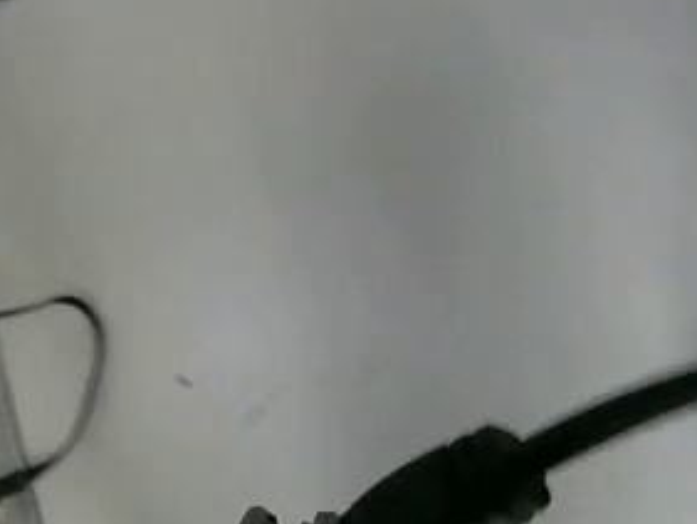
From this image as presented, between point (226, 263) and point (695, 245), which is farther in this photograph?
point (226, 263)

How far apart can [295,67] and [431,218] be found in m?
0.098

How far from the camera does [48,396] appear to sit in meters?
0.446

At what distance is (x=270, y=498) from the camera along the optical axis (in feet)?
1.314

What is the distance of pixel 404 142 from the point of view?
42.5 cm

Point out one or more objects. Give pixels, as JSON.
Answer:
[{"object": "plug", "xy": [453, 502]}, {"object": "cable", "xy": [663, 394]}]

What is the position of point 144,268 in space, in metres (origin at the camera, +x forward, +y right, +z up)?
(0.448, -0.094, -0.003)

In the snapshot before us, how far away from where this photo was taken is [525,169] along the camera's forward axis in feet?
1.328

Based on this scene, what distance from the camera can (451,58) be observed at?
0.428 meters

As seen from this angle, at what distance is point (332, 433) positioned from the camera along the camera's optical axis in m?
0.400

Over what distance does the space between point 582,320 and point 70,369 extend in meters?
0.231

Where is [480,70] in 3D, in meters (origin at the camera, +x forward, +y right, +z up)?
(0.422, 0.055, 0.079)

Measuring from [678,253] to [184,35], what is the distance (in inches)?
9.77

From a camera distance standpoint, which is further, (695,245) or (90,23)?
(90,23)

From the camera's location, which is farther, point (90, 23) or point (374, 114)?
point (90, 23)

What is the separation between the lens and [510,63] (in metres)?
0.419

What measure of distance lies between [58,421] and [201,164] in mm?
136

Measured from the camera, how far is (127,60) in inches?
18.94
